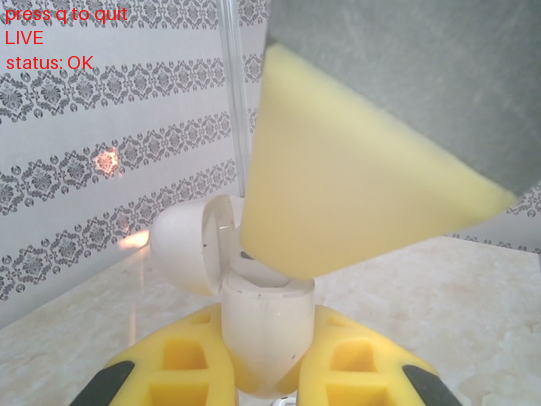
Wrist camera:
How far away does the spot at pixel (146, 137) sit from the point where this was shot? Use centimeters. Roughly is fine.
72 cm
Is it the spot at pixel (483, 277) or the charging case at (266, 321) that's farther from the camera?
the spot at pixel (483, 277)
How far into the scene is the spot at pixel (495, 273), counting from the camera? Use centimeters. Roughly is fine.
55 cm
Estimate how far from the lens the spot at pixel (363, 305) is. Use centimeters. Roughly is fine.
51 cm
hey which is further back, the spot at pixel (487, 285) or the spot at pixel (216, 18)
the spot at pixel (216, 18)
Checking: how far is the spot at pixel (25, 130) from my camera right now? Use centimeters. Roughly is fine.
53 cm
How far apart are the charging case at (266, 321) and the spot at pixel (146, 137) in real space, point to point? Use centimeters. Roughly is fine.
72 cm
